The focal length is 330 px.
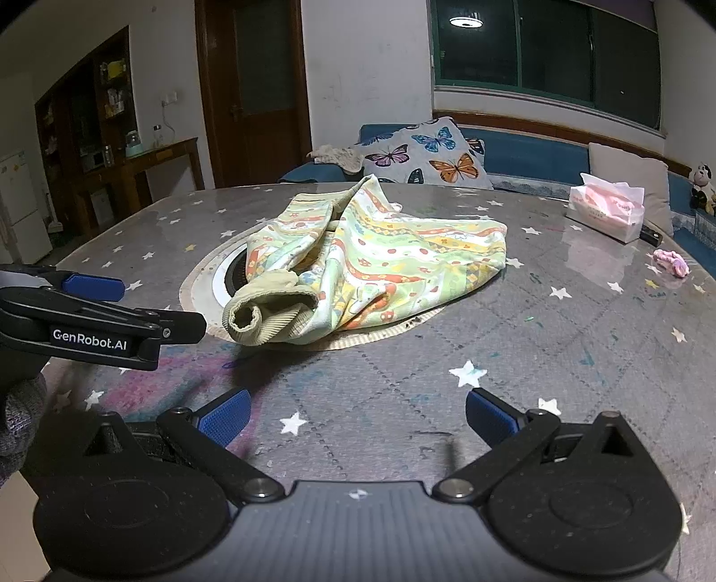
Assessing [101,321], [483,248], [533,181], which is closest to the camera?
[101,321]

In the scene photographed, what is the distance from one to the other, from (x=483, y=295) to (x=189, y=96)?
2700 mm

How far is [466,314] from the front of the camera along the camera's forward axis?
0.872 ft

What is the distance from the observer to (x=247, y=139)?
2.231 meters

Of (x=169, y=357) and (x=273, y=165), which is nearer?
(x=169, y=357)

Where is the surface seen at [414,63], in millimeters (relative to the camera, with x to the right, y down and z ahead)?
(335, -1471, 1564)

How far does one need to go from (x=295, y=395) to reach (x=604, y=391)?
0.215 metres

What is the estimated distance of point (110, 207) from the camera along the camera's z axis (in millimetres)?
3264

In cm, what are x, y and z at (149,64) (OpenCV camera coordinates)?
(-172.7, -203.6, 177.0)

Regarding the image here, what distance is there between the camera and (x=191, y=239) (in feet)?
1.508

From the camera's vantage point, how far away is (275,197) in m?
0.606

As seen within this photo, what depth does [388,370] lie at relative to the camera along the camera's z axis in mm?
221

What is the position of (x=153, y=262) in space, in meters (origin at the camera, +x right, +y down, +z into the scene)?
(-0.287, -0.068, 0.402)

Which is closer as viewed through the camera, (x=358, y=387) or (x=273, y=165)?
(x=358, y=387)

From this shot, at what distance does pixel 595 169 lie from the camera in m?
1.395

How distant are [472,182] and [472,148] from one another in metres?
0.270

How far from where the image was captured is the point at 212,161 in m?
2.220

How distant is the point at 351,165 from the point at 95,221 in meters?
3.724

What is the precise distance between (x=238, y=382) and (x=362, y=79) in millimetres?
2079

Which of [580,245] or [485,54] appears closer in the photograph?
[580,245]

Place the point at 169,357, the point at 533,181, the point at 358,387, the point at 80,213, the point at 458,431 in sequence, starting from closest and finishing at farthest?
1. the point at 458,431
2. the point at 358,387
3. the point at 169,357
4. the point at 533,181
5. the point at 80,213

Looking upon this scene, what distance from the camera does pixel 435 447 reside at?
0.169 meters

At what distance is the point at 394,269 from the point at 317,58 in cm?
206.1
